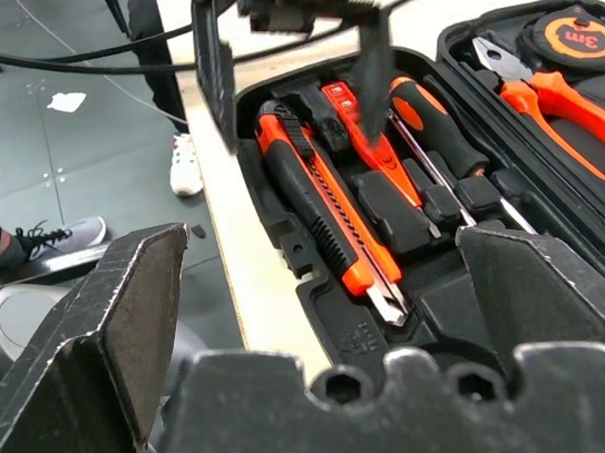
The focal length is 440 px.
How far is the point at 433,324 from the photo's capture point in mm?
192

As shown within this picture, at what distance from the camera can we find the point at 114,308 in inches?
2.41

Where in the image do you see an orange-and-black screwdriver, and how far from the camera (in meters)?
[439, 127], 0.254 meters

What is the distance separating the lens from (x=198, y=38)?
0.215 meters

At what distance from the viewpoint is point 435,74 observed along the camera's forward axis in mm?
277

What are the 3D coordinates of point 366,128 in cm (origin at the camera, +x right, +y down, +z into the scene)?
(3.5, -5.5, 24.7)

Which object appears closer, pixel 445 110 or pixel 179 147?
pixel 445 110

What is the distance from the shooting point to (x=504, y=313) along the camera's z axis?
0.084 metres

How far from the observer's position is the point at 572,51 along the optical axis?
0.279 meters

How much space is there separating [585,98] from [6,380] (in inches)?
11.93

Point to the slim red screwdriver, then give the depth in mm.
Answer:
(384, 160), 245 mm

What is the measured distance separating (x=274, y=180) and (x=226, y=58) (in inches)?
2.61

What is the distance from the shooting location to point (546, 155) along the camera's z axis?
23.2 cm

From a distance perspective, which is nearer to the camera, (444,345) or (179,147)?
(444,345)

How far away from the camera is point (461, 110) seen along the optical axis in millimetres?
261

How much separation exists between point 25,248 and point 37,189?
0.276 metres

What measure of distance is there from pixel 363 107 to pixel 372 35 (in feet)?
0.127

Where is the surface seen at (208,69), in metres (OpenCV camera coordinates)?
(-0.045, -0.076, 0.213)

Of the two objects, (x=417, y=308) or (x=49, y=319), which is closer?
(x=49, y=319)
